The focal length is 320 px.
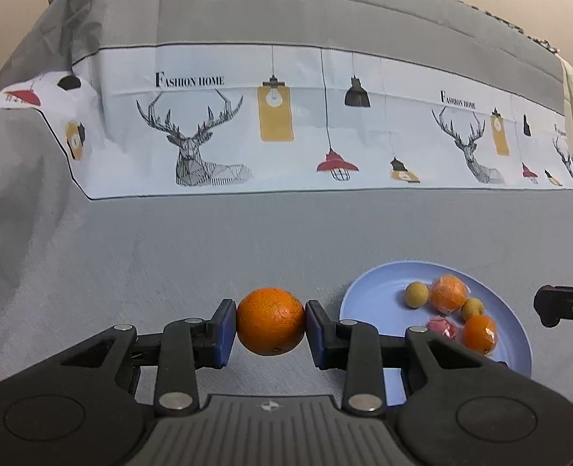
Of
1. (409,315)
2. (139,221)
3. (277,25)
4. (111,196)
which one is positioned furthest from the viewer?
(277,25)

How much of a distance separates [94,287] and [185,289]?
98 mm

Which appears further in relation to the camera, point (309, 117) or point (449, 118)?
point (449, 118)

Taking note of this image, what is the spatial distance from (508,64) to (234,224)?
0.929m

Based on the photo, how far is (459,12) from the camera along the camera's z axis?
2.037 feet

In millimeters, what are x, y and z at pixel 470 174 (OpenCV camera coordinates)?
(421, -133, 643)

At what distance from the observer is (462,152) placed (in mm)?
664

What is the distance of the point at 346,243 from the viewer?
1.314 ft

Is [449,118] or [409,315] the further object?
[449,118]

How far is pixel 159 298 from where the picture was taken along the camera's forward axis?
288 mm

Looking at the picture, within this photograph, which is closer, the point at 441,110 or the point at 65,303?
the point at 65,303

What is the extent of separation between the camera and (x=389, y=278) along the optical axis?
1.067 feet

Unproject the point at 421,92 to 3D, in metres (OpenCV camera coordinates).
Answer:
(0.308, -0.315, 0.633)

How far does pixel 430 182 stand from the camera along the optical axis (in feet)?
1.928

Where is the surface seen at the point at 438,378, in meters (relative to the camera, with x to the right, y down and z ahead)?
(0.037, 0.035, 0.066)

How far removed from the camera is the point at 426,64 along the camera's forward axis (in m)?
0.625

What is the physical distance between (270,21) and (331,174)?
32.6cm

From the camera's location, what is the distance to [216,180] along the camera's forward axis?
0.498m

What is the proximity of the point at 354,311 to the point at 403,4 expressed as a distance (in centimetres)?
70.8

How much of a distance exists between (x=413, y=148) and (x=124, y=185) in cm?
56.2

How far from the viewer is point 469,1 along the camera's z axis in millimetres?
691

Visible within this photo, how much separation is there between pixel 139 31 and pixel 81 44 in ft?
0.408

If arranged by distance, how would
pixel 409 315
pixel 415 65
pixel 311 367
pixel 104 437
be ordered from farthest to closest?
1. pixel 415 65
2. pixel 409 315
3. pixel 311 367
4. pixel 104 437
